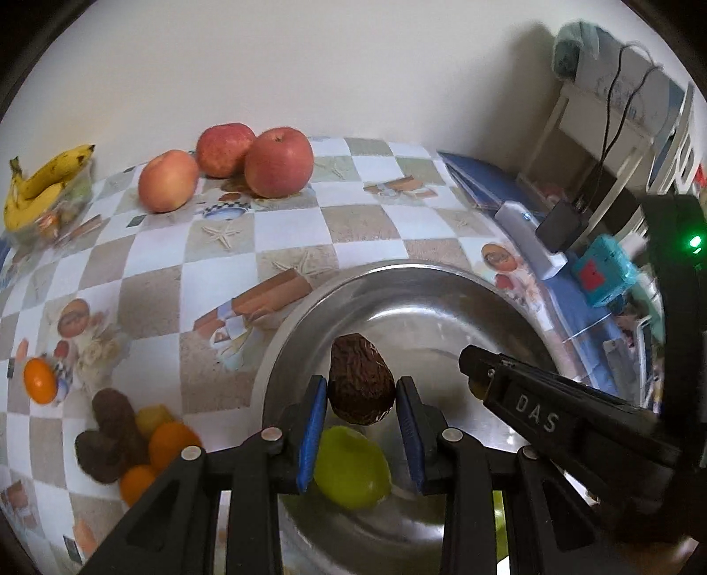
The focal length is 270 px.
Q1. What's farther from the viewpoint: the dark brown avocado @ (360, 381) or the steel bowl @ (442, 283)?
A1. the steel bowl

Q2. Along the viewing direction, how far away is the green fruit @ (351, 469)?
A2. 121 millimetres

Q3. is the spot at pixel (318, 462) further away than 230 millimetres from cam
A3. no

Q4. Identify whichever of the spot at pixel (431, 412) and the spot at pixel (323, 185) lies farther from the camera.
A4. the spot at pixel (323, 185)

